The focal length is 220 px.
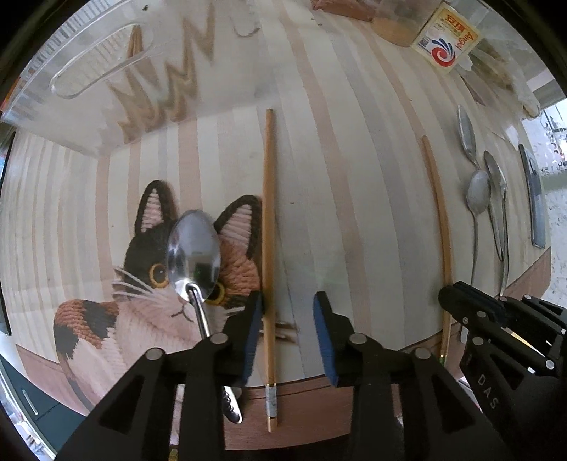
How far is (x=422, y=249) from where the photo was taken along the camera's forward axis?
13.6 cm

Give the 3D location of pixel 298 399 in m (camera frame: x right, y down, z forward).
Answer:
(0.009, 0.113, 0.125)

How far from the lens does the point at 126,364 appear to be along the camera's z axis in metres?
0.118

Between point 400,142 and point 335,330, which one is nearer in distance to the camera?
point 335,330

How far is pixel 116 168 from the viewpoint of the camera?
0.408 ft

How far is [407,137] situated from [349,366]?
162 mm

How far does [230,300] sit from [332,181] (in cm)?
9.8

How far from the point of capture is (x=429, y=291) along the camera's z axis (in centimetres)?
13.5

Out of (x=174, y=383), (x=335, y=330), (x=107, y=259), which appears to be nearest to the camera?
(x=174, y=383)

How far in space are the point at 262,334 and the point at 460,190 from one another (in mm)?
195

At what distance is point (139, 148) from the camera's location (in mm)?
126

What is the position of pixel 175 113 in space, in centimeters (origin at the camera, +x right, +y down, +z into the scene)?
(-7.5, -8.6, 11.7)

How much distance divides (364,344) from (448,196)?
14.3 cm

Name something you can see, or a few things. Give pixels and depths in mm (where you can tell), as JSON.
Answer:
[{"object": "labelled packet", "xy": [447, 39]}, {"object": "clear plastic organizer tray", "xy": [106, 71]}, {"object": "wooden chopstick", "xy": [268, 248], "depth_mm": 128}, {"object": "steel spoon", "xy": [194, 255], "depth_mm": 122}, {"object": "cat mat", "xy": [142, 312], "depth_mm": 122}]

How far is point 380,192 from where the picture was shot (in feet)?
0.443

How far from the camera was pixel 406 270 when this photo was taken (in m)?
0.134

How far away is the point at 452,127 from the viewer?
5.66 inches

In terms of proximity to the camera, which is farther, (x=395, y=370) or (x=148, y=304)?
(x=148, y=304)
